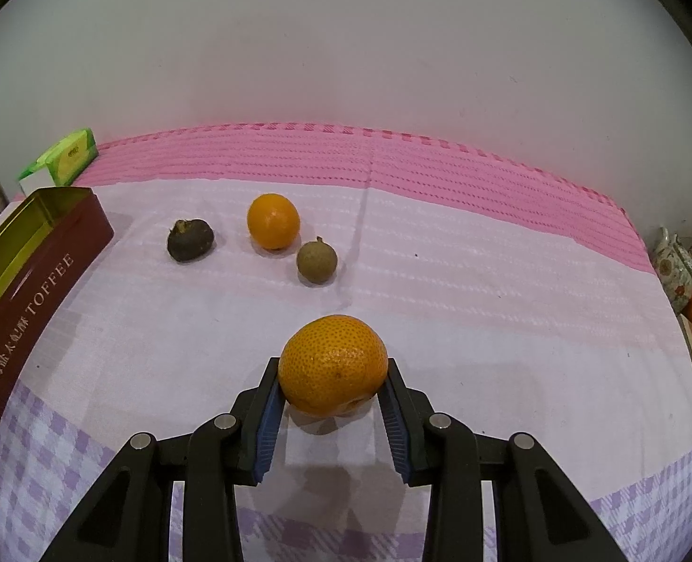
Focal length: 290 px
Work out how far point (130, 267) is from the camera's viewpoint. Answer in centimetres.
17.7 cm
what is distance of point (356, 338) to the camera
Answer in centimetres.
9.6 cm
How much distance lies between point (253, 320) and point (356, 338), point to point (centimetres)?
8.2 cm
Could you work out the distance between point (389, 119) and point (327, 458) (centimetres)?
37.6 cm
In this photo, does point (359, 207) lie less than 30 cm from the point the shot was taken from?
Yes
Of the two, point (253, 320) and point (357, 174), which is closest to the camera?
Point (253, 320)
